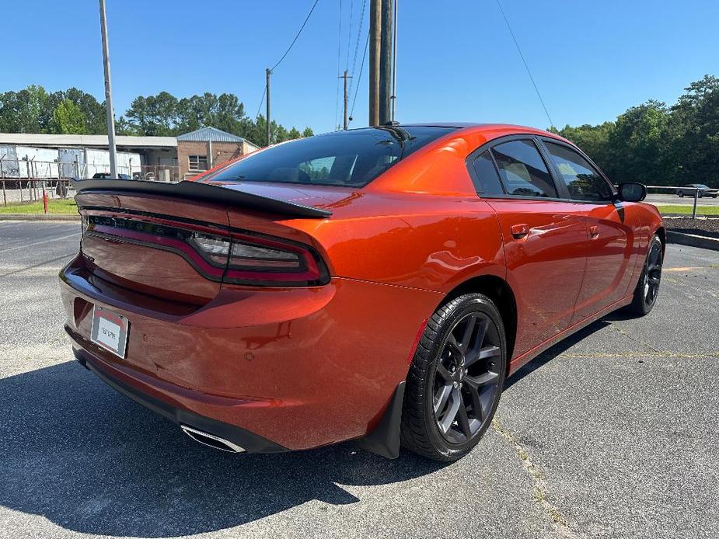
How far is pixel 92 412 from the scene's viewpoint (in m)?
2.72

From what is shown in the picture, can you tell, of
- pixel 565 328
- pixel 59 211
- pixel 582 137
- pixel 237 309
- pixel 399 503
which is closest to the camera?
pixel 237 309

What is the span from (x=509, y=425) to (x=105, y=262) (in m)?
2.18

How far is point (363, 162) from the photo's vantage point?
248 centimetres

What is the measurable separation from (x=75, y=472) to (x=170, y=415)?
29.1 inches

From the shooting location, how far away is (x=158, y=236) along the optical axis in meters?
1.94

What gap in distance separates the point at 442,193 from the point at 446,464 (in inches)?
49.2

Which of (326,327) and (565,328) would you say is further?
(565,328)

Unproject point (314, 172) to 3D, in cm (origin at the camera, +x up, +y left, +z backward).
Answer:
(50, 23, -258)

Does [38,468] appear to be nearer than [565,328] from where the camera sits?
Yes

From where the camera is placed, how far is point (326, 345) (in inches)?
66.9

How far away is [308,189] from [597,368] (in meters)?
2.52

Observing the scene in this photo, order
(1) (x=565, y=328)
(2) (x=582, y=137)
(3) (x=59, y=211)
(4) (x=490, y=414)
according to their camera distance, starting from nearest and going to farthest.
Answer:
(4) (x=490, y=414)
(1) (x=565, y=328)
(3) (x=59, y=211)
(2) (x=582, y=137)

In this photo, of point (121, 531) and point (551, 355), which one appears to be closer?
point (121, 531)

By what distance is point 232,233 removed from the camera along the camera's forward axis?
5.70 feet

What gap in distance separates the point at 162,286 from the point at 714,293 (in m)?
6.20

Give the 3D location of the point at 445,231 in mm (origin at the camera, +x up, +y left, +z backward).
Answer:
(160, -356, -2092)

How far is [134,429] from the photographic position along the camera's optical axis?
100 inches

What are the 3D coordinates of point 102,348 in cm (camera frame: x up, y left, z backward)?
(-33, 108, -212)

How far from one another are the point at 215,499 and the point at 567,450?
1.64 m

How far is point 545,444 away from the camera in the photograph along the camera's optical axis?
8.19ft

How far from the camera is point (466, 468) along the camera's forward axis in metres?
2.29

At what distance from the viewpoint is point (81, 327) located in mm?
2271
